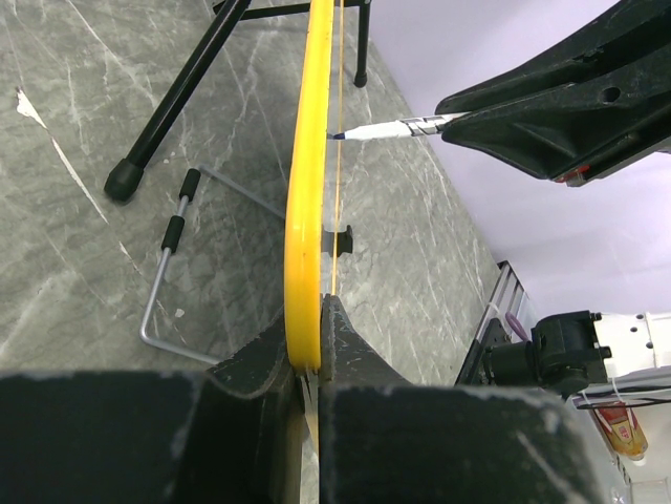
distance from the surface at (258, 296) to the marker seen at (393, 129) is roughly 17.8 cm
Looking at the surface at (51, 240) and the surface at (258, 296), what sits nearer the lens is the surface at (51, 240).
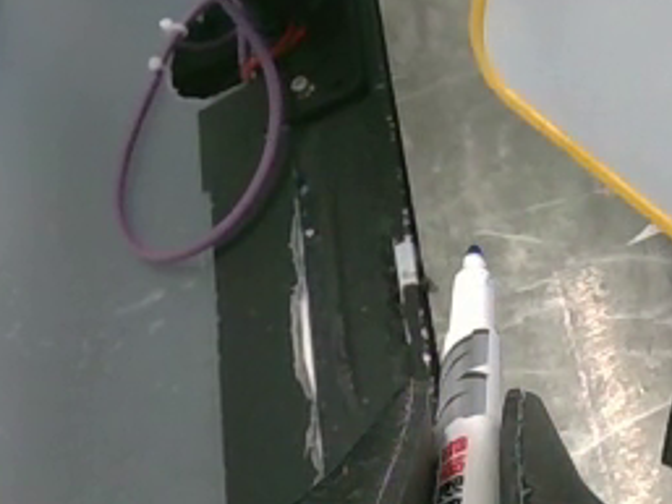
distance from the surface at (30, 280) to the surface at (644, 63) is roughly 45.2 cm
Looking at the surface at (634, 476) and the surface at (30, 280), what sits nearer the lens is the surface at (634, 476).
